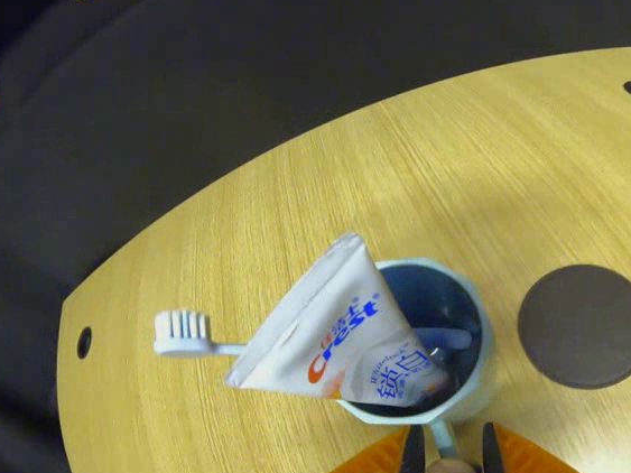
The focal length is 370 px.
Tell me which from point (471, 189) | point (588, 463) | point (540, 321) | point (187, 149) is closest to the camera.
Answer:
point (588, 463)

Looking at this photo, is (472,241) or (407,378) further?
(472,241)

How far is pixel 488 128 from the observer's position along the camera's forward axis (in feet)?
1.219

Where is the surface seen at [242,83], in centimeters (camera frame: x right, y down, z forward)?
(-10.2, -20.3, 38.9)

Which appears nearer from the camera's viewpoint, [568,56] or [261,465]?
[261,465]

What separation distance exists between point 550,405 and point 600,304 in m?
0.097

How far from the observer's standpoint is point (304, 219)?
1.315 ft

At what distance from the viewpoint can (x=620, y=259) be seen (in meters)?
0.212

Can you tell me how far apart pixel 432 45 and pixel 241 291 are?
390mm

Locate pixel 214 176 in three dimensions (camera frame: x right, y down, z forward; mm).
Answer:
(-153, -100, 512)

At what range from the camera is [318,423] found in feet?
0.822

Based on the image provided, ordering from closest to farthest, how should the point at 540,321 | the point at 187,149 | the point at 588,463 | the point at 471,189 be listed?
the point at 588,463 → the point at 540,321 → the point at 471,189 → the point at 187,149

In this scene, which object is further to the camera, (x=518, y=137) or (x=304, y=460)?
(x=518, y=137)

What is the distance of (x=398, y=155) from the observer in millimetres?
399

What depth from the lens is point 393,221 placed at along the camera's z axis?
1.120ft

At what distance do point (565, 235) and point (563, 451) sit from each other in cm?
20.2

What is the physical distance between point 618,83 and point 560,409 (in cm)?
50.7

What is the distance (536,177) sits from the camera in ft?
0.988

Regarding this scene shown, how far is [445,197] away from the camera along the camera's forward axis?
1.084 feet

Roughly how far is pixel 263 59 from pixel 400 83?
0.179 m

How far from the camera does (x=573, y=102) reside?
1.139 feet

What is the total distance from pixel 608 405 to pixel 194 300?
428 millimetres

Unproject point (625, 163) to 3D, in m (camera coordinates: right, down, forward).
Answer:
(0.308, -0.107, 0.266)
